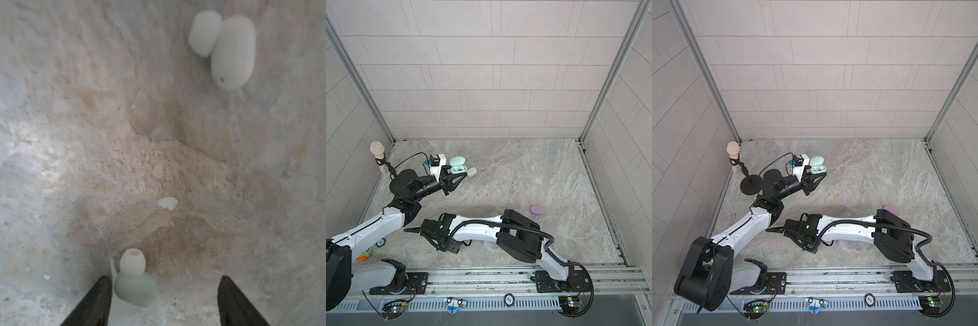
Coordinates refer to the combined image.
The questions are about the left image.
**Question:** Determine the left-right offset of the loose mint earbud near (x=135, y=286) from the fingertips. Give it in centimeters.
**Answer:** About 1.4 cm left.

